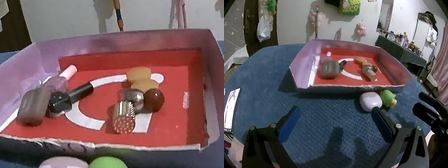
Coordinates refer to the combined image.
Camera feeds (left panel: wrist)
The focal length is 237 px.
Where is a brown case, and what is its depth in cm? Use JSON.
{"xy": [34, 105], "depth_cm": 30.0}
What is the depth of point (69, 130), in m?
0.289
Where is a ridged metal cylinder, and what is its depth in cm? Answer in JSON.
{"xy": [123, 118], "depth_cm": 25.8}
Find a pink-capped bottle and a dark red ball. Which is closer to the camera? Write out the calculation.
Pink-capped bottle: at (63, 78), depth ≈ 37.9 cm
Dark red ball: at (155, 99), depth ≈ 27.4 cm
Compare the depths: 27.4 < 37.9
Closer: dark red ball
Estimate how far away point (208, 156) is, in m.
0.172
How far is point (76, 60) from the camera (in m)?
0.420
